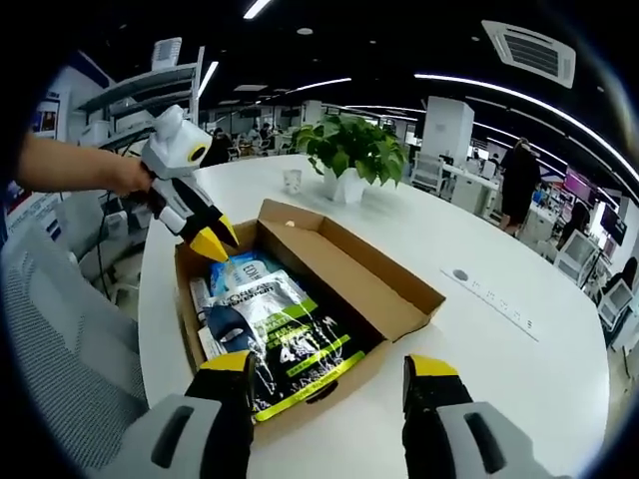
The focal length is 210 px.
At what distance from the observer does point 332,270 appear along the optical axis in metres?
0.28

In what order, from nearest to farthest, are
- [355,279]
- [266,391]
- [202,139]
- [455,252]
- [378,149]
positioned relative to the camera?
[266,391] < [202,139] < [355,279] < [455,252] < [378,149]

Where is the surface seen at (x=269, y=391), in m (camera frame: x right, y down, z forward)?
(-0.048, 0.111, 0.143)

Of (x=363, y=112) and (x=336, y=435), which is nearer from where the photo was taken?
(x=336, y=435)

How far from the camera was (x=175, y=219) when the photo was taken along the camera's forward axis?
183mm

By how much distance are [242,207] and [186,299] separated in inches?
18.49

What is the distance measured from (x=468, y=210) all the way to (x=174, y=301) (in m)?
3.26

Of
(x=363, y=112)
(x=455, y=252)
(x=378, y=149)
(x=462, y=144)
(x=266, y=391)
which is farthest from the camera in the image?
(x=363, y=112)

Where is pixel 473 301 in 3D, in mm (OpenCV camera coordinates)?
(290, 91, 341)

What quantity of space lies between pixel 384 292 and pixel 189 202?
306 mm

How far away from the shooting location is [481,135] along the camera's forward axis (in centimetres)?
423.9

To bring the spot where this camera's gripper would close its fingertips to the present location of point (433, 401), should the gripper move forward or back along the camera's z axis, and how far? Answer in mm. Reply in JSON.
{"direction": "back", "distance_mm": 71}

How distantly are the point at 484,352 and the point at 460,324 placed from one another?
6.9 centimetres

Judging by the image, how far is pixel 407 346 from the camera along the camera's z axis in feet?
0.87

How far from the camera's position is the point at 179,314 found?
267 millimetres

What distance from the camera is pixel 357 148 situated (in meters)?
0.56

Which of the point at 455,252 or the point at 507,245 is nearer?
the point at 455,252

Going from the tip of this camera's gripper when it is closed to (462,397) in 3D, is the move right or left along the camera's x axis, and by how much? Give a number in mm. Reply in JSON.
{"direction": "right", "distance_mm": 39}

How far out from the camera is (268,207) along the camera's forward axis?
0.36 meters

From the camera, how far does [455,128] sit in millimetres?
3752

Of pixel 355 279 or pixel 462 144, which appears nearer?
pixel 355 279

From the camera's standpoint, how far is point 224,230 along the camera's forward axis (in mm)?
265

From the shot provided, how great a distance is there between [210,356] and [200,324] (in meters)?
0.09

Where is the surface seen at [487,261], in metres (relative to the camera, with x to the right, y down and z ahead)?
(0.452, 0.015, 0.473)

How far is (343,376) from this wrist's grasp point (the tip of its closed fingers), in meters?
0.04

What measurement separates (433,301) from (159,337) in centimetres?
42.0

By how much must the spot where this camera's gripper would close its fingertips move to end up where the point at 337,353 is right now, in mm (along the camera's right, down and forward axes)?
(-2, 36, 55)
